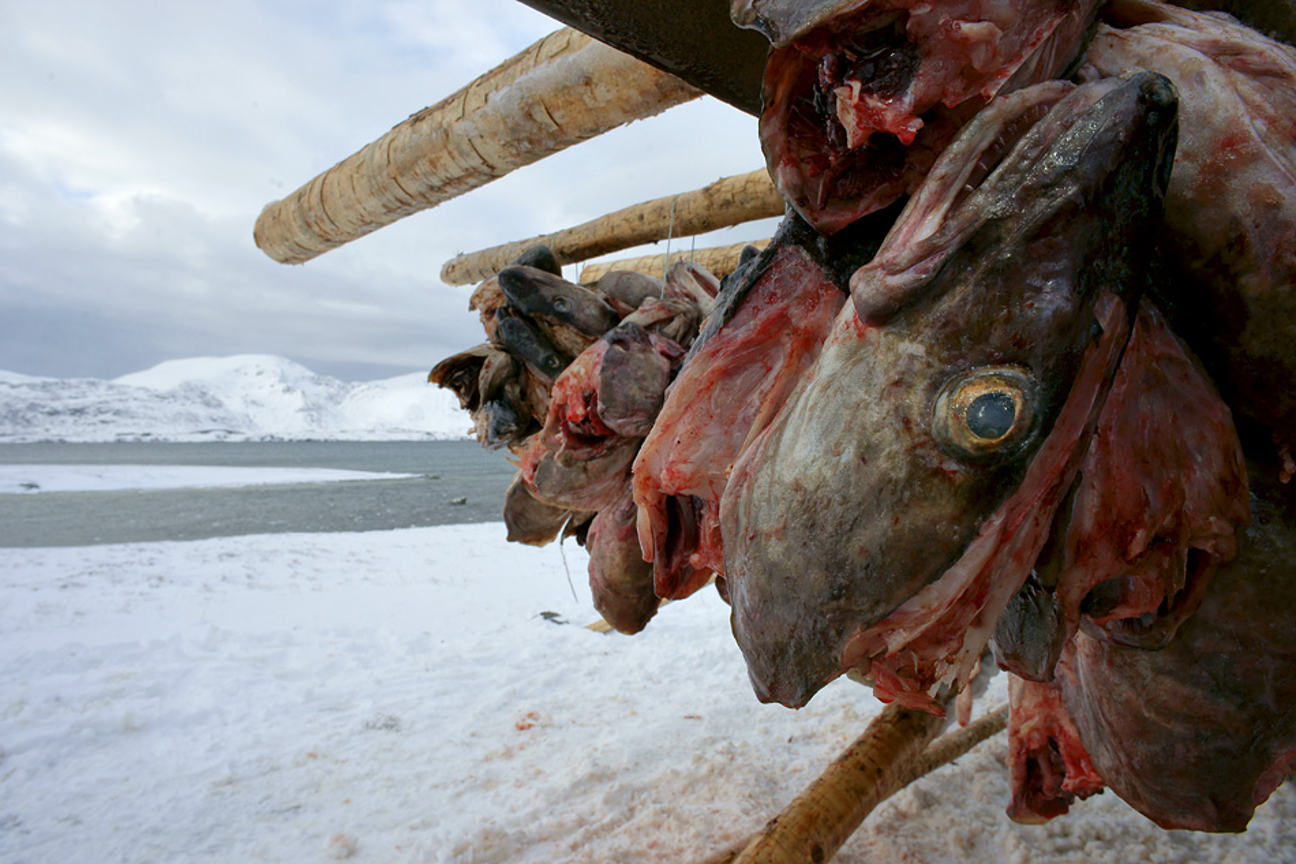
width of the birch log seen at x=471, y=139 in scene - 94 mm
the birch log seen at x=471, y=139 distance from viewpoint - 883 mm
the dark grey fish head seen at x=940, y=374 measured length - 264 mm
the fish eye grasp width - 40 mm
